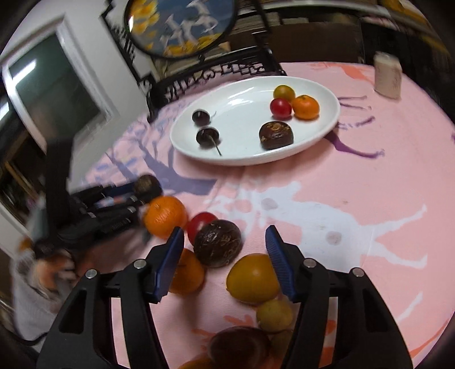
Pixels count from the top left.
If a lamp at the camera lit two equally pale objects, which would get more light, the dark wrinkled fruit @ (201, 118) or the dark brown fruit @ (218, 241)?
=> The dark brown fruit
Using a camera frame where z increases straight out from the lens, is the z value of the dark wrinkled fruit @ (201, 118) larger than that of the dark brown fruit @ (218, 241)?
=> Yes
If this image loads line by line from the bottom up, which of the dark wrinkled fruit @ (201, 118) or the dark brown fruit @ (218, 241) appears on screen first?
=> The dark brown fruit
